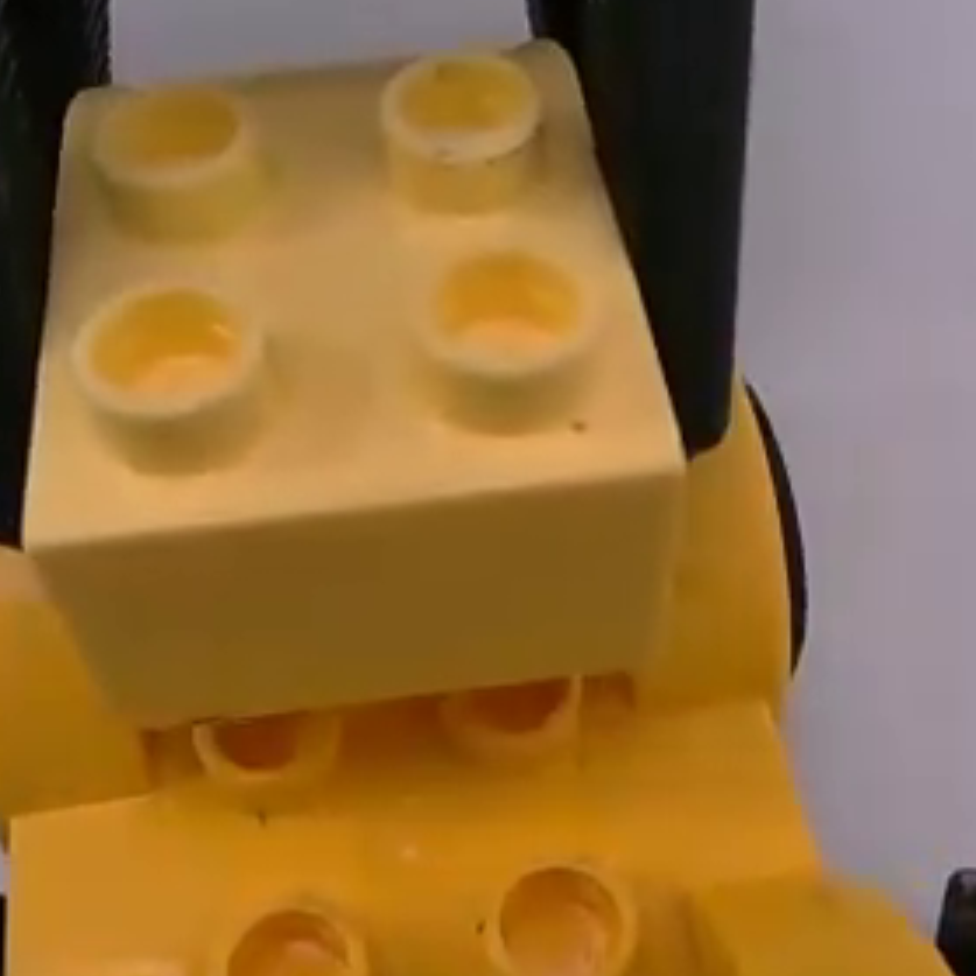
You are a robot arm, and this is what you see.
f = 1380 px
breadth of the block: 3 cm.
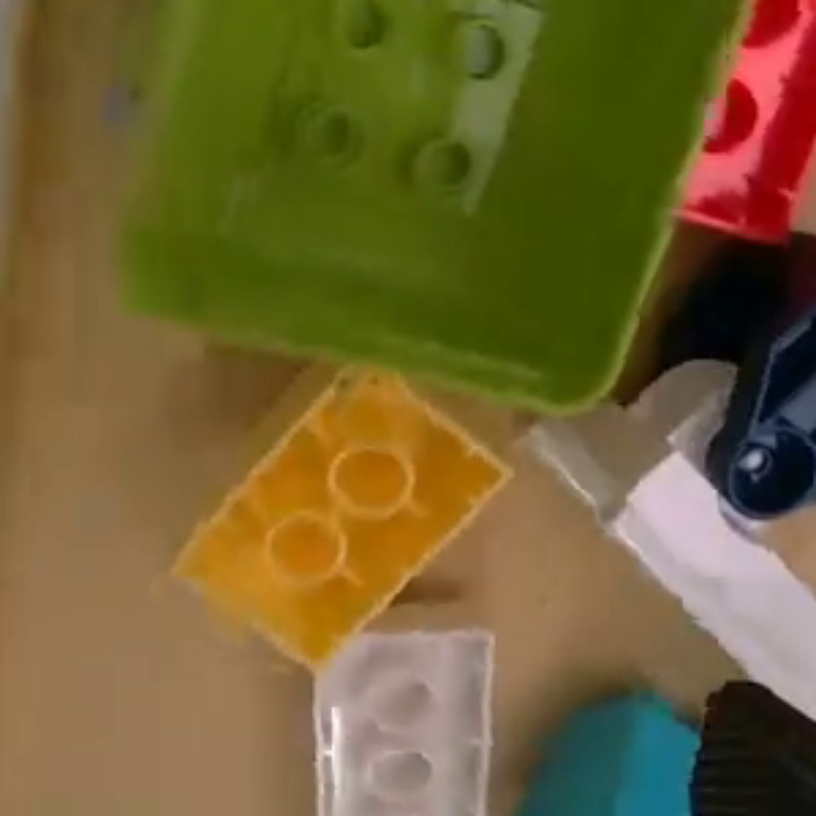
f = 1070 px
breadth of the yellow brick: 3 cm.
